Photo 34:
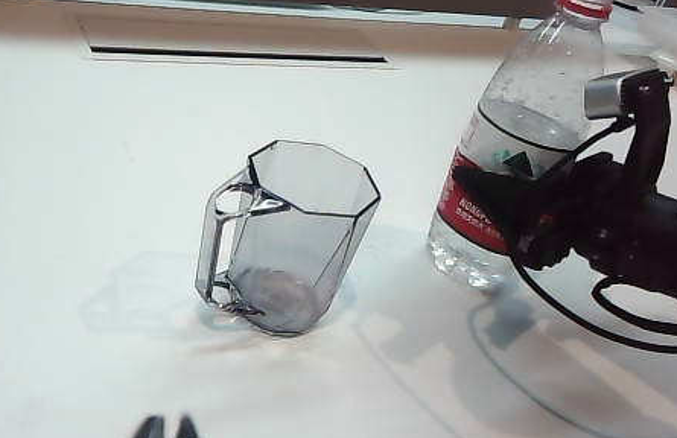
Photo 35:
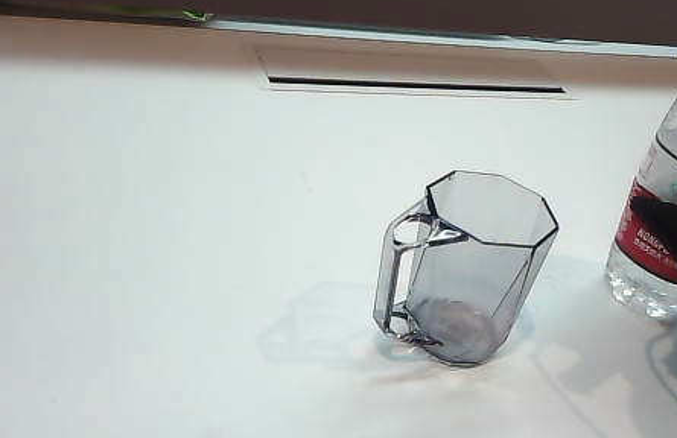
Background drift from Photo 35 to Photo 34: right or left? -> left
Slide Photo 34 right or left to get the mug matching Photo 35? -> right
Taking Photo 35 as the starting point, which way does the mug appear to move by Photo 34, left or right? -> left
